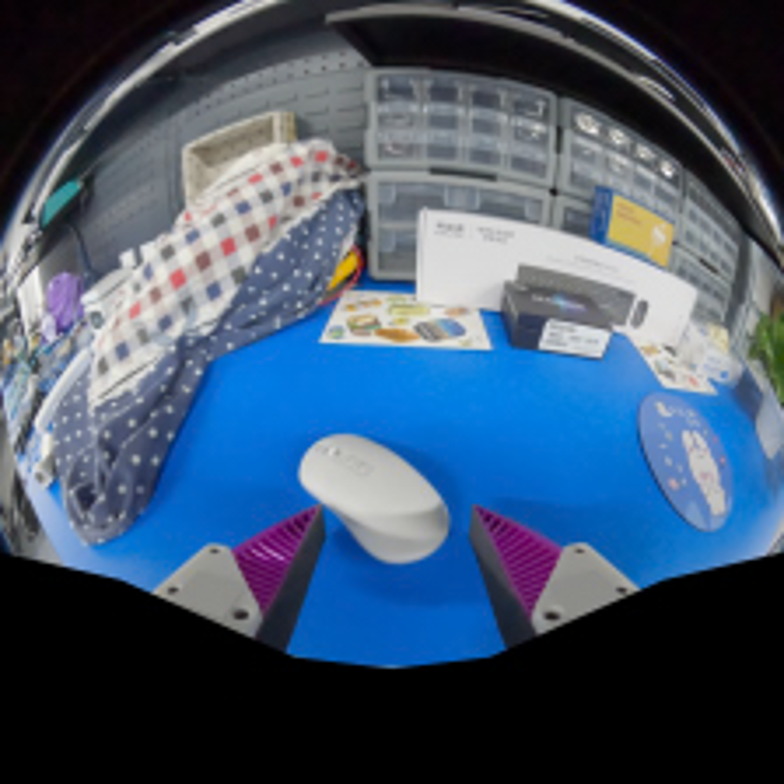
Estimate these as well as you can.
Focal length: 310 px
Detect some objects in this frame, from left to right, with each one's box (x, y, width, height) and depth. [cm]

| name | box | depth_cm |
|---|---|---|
| checkered cloth | [91, 140, 269, 266] | 27.5 |
| white handheld device | [298, 434, 150, 130] | 18.5 |
| sticker sheet | [322, 290, 168, 60] | 41.1 |
| clear plastic drawer cabinet | [368, 172, 185, 108] | 39.3 |
| white cardboard box | [416, 210, 280, 136] | 38.3 |
| small black box | [500, 284, 112, 73] | 32.8 |

